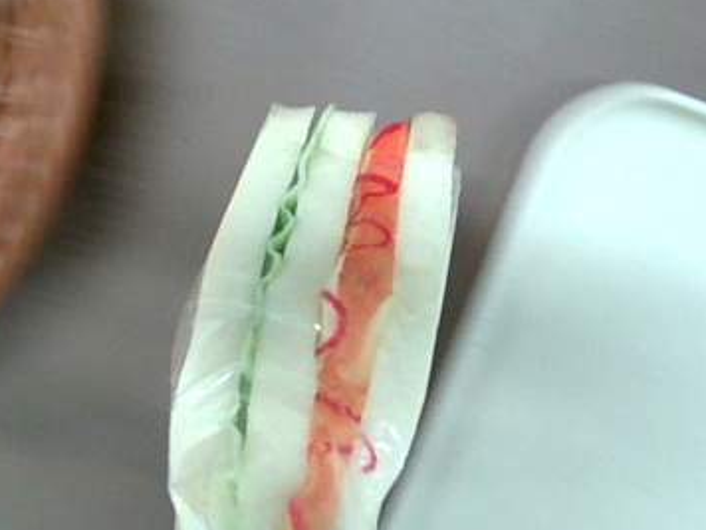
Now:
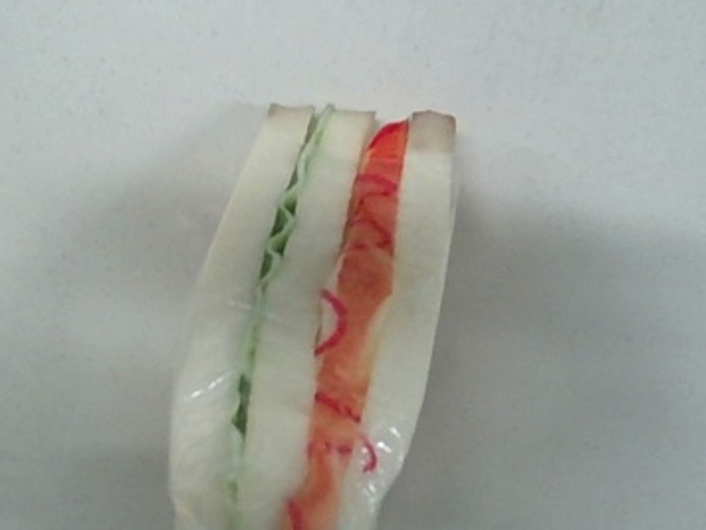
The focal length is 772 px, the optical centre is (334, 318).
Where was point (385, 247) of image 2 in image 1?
moved
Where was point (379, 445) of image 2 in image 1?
moved
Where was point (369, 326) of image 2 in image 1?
moved
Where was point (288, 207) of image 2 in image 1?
moved
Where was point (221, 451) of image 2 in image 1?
moved
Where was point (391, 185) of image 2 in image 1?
moved
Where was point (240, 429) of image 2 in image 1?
moved
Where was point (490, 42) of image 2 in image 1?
out of view
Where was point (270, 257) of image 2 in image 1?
moved
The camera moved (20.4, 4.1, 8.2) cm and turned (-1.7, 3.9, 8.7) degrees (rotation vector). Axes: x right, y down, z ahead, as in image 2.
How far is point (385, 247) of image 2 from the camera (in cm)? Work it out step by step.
Match in image 1: it moved, so can't triangulate
Depth ≈ 16.7 cm
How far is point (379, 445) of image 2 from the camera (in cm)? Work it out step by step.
Match in image 1: it moved, so can't triangulate
Depth ≈ 14.9 cm
